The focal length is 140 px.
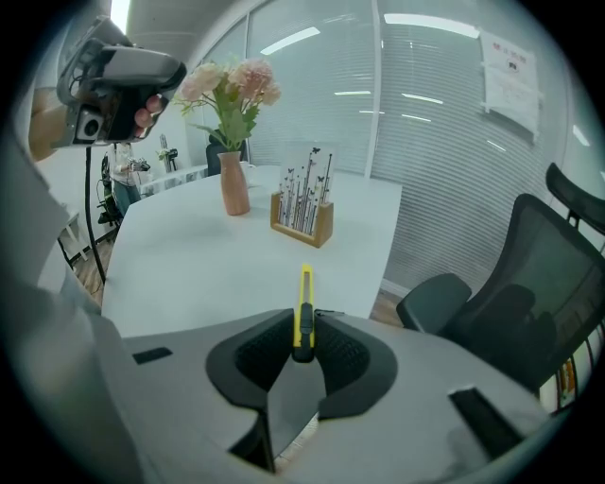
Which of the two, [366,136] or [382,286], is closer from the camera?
[366,136]

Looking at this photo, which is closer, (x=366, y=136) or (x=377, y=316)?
(x=366, y=136)

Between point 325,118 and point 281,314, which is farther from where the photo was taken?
point 325,118

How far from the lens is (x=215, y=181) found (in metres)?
0.673

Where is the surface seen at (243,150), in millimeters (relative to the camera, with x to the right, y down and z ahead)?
(-587, -891, 1227)

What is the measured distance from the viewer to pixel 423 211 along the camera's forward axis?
2.046 feet

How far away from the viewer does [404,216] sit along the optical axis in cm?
70.7

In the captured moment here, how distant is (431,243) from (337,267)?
84.9cm

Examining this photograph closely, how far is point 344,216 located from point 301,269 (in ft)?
0.605

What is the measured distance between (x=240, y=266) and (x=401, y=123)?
89.1 centimetres

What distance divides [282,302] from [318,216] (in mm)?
118

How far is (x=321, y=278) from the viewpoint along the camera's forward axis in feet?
0.535

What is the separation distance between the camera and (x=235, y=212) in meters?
0.299

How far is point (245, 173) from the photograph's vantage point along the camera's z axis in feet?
1.470

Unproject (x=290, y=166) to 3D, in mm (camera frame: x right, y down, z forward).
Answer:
(-18, -114, 207)

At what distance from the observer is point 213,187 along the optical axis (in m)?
0.547

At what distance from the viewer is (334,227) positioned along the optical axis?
263mm
